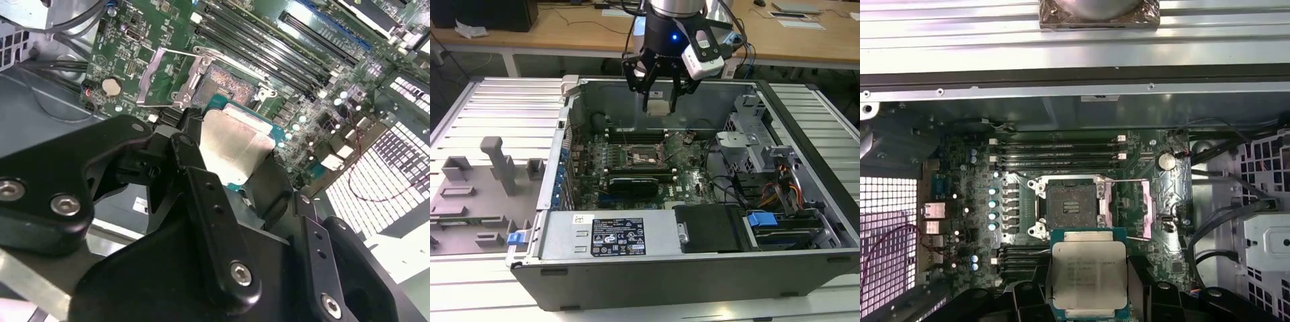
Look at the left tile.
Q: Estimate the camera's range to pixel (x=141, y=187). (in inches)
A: Around 10.5 in.
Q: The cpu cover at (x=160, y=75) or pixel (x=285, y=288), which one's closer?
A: That's pixel (x=285, y=288).
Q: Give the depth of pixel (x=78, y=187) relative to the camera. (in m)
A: 0.065 m or so.
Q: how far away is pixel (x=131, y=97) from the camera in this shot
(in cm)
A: That's 30.3 cm.
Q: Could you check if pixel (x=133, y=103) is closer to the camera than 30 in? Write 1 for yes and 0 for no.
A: 1
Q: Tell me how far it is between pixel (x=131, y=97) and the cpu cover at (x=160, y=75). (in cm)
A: Just about 4.4 cm.
